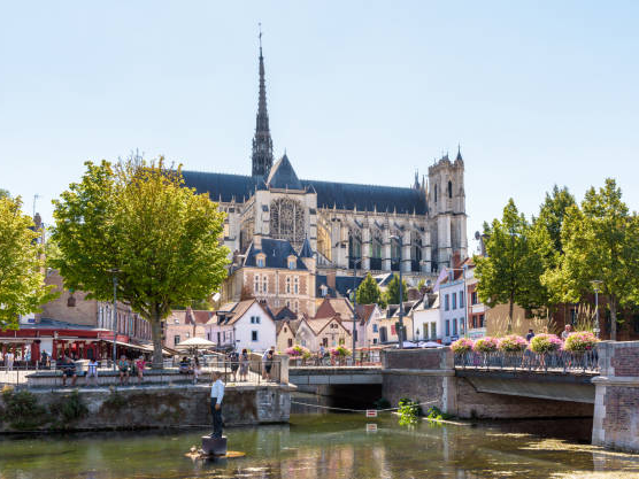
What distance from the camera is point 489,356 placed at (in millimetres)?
34511

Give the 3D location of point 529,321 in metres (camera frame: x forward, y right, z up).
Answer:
(50.88, 13.41, -5.22)

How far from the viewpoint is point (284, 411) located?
117 ft

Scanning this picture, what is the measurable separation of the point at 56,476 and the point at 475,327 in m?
41.3

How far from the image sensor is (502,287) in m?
46.7

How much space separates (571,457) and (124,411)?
18.3 m

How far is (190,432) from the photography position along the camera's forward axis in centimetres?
3200

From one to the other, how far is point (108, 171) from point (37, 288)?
22.8ft

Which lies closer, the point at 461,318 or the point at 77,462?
the point at 77,462

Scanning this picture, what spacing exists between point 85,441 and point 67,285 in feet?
41.7

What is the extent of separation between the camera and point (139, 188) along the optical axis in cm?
4070

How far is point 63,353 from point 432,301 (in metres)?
33.2

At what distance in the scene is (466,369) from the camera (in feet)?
117

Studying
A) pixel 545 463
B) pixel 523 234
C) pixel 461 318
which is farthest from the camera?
pixel 461 318

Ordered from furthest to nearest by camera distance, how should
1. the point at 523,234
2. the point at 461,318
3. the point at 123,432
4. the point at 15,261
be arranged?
the point at 461,318 > the point at 523,234 > the point at 15,261 > the point at 123,432

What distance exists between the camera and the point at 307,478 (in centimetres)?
2141

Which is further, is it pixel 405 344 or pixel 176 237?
pixel 405 344

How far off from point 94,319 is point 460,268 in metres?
29.1

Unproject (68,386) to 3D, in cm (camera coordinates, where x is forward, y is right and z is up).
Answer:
(3331, -1044, -612)

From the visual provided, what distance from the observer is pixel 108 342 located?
53541 millimetres

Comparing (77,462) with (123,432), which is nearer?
(77,462)

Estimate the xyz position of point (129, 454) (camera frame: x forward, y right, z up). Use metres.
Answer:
(25.89, -6.15, -6.95)

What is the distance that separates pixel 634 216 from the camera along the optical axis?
134 feet
